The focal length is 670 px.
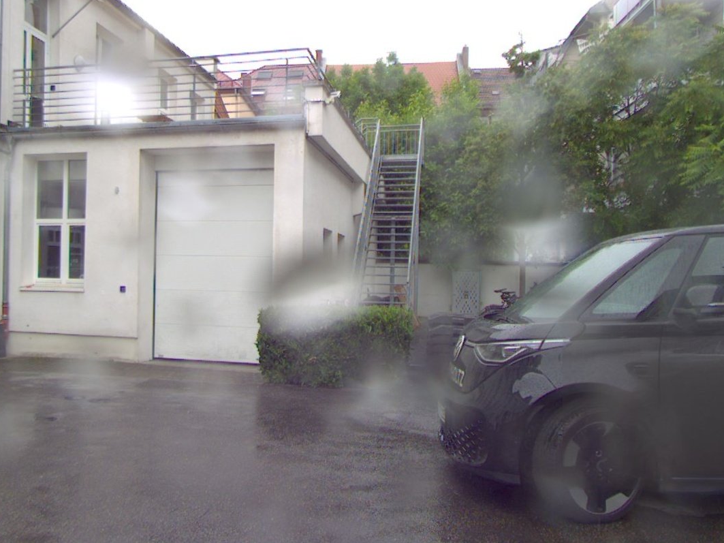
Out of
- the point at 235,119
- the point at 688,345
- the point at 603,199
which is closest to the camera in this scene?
the point at 688,345

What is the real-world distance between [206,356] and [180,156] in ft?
11.6

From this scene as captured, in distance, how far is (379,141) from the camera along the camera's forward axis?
2206 centimetres

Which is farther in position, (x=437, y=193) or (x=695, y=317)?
(x=437, y=193)

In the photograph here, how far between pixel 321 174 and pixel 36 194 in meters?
5.53

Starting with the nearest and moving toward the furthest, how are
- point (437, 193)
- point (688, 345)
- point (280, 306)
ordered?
point (688, 345), point (280, 306), point (437, 193)

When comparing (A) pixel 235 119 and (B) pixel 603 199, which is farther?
(B) pixel 603 199

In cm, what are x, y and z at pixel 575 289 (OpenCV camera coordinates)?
(136, 11, 463)

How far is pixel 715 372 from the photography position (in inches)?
176

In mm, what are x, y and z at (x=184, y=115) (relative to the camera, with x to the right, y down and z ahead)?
(-3083, -2612, 11339)

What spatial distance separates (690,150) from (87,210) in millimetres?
11502

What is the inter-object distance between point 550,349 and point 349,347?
4502 millimetres

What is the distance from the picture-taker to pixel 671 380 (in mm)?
4478

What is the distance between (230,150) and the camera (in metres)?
11.7

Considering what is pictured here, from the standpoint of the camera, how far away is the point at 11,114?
11.9 meters

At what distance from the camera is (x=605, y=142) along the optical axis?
18.9 meters

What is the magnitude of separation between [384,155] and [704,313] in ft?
48.5

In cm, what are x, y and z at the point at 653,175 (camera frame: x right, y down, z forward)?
(636, -205, 1613)

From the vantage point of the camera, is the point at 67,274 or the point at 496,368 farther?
the point at 67,274

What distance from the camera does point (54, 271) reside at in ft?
37.8

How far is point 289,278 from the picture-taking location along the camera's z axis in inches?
431

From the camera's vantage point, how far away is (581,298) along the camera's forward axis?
181 inches

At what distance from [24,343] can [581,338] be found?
1040 centimetres
